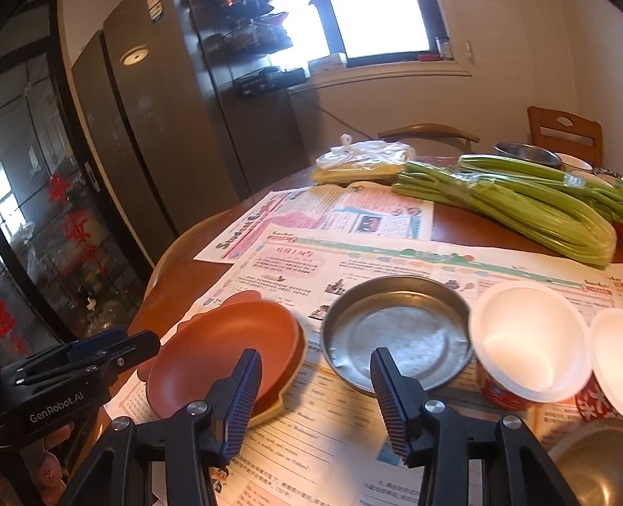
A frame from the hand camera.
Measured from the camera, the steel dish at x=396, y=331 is 23cm away.
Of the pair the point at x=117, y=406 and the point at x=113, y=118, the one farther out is the point at x=113, y=118.
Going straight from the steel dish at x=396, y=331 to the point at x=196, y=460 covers 22cm.
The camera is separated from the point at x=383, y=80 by 110cm.
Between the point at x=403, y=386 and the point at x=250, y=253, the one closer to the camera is the point at x=403, y=386.
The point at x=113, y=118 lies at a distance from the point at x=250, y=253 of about 117cm.
